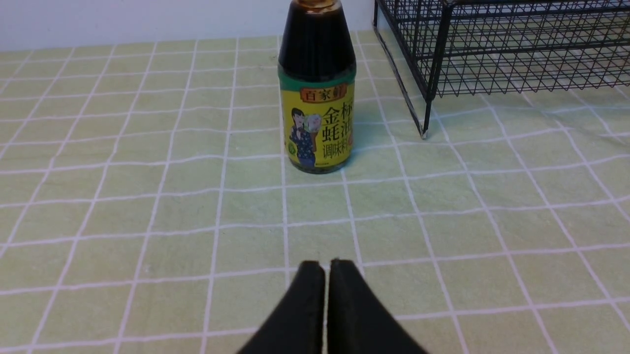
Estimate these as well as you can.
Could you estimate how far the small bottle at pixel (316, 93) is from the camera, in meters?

about 0.310 m

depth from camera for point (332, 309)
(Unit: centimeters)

about 9.9 cm

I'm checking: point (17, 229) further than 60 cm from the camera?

no

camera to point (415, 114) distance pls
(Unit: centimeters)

about 42.7 cm

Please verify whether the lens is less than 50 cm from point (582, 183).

yes

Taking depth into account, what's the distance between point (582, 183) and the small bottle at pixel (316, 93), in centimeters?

about 22.6 cm

